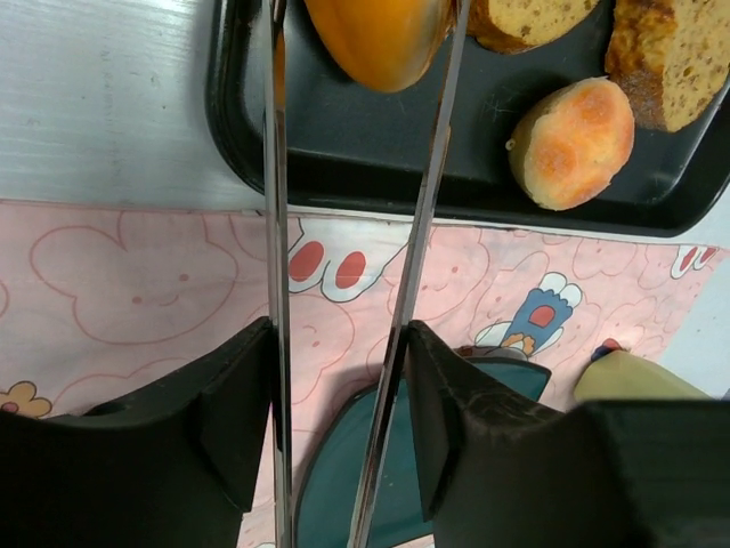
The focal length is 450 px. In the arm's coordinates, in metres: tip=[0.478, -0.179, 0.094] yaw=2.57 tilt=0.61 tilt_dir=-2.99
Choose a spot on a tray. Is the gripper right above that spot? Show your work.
Tray: at (342, 147)
Where the gripper would land: (273, 248)
Offset right in the picture ≈ 0.035 m
Offset up in the picture ≈ 0.042 m
Picture right, in the arm's axes = (cos(yaw), sin(yaw)) = (cos(2.57), sin(2.57)) = (-0.841, 0.541)
Picture up, in the arm's axes = (-sin(yaw), cos(yaw)) = (-0.541, -0.841)
Move = offset right × picture right + offset up × picture up = 0.035 × (-0.841, 0.541) + 0.042 × (-0.541, -0.841) = (-0.052, -0.016) m
Target = tip + move = (0.478, -0.179) + (-0.052, -0.016) = (0.426, -0.195) m
Distance to move = √((-0.052)² + (-0.016)²) = 0.054 m
Lined up (within 0.02 m)? 0.054 ≥ 0.02, so no
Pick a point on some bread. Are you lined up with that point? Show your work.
Bread: at (376, 39)
Where the gripper would land: (273, 248)
Offset right in the picture ≈ 0.031 m
Offset up in the picture ≈ 0.085 m
Picture right, in the arm's axes = (cos(yaw), sin(yaw)) = (cos(2.57), sin(2.57)) = (-0.841, 0.541)
Picture up, in the arm's axes = (-sin(yaw), cos(yaw)) = (-0.541, -0.841)
Move = offset right × picture right + offset up × picture up = 0.031 × (-0.841, 0.541) + 0.085 × (-0.541, -0.841) = (-0.072, -0.055) m
Target = tip + move = (0.478, -0.179) + (-0.072, -0.055) = (0.406, -0.234) m
Distance to move = √((-0.072)² + (-0.055)²) = 0.091 m
Lined up (within 0.02 m)? 0.091 ≥ 0.02, so no
